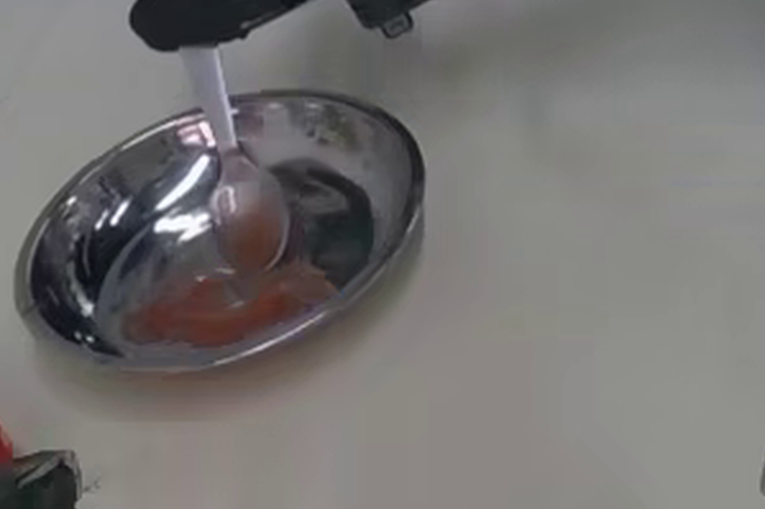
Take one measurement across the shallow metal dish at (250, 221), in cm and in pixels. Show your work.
True size ≈ 13.6 cm
Endpoints: (22, 310), (418, 156)
Size in the image = √((418 − 22)² + (310 − 156)²) = 425 px
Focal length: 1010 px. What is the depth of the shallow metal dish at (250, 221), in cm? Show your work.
Depth = focal length × true size ÷ size in the image = 1010 × 13.6 ÷ 425 = 32.3 cm
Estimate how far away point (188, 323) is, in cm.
33.0
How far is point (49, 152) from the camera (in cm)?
43.0
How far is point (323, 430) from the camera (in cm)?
28.6
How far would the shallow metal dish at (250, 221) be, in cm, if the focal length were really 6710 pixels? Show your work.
Depth = focal length × true size ÷ size in the image = 6710 × 13.6 ÷ 425 = 214.7 cm
